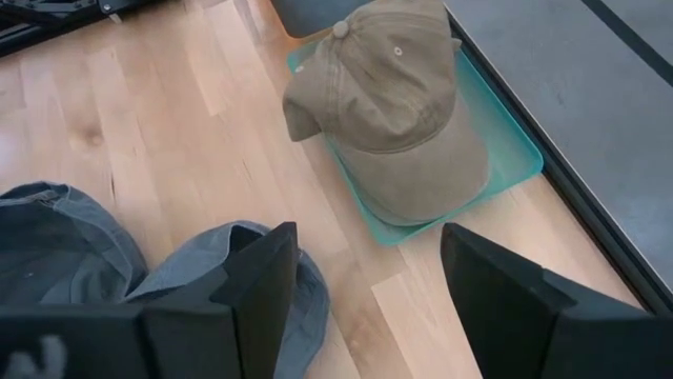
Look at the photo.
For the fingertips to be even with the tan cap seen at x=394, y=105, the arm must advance 22.1 centimetres.
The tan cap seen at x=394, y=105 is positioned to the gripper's right.
